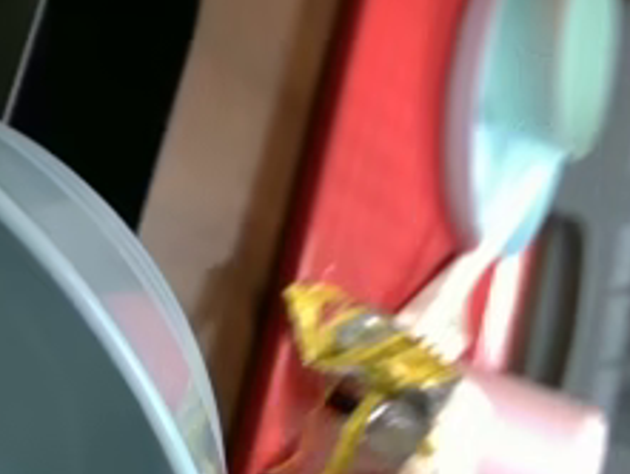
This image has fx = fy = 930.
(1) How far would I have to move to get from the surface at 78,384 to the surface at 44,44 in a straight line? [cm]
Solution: I get 13.3 centimeters.
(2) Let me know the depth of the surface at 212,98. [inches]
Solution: 11.6 inches, roughly.
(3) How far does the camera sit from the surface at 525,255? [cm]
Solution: Around 60.2 centimeters.
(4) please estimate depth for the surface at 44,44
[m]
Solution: Approximately 0.217 meters.
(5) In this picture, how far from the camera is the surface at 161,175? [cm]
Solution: 27.9 centimeters.
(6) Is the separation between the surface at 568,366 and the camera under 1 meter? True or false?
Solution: True
